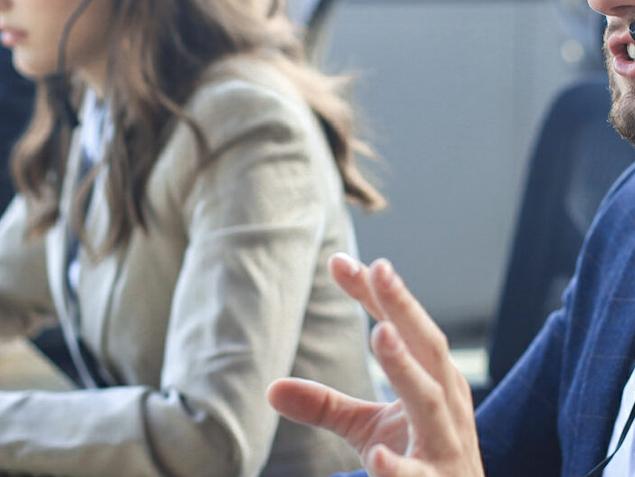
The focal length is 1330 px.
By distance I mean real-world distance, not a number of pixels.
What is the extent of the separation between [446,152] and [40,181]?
7.87 feet

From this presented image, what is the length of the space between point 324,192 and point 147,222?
19 cm

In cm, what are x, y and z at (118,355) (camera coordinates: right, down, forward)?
(-22, 13, 144)

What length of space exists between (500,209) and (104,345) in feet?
8.74

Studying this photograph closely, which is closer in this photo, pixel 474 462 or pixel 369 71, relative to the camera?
pixel 474 462

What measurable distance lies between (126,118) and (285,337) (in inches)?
12.6

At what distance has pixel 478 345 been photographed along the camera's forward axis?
398 cm

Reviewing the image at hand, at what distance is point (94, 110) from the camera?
5.13 feet

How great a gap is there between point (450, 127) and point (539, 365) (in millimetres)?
2788

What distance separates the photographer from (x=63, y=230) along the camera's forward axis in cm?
153

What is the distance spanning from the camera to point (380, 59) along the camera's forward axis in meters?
3.79

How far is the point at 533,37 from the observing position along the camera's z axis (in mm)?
3904

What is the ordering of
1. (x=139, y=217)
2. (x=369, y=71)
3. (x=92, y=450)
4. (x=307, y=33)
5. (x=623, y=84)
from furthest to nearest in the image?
(x=369, y=71), (x=307, y=33), (x=139, y=217), (x=92, y=450), (x=623, y=84)

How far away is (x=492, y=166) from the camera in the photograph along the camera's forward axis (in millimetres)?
3967

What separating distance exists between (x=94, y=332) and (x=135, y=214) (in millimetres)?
157

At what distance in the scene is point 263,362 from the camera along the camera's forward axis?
1.25 m

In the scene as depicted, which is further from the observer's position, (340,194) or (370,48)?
(370,48)

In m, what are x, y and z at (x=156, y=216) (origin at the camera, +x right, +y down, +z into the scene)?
(-0.17, -0.02, 1.40)

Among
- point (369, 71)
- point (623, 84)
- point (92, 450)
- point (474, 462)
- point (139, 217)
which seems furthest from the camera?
point (369, 71)

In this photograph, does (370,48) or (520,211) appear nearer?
(520,211)

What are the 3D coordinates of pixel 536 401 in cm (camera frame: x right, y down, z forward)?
(19, 14, 115)

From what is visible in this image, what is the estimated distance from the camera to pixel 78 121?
160 cm

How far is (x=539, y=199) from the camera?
5.20ft
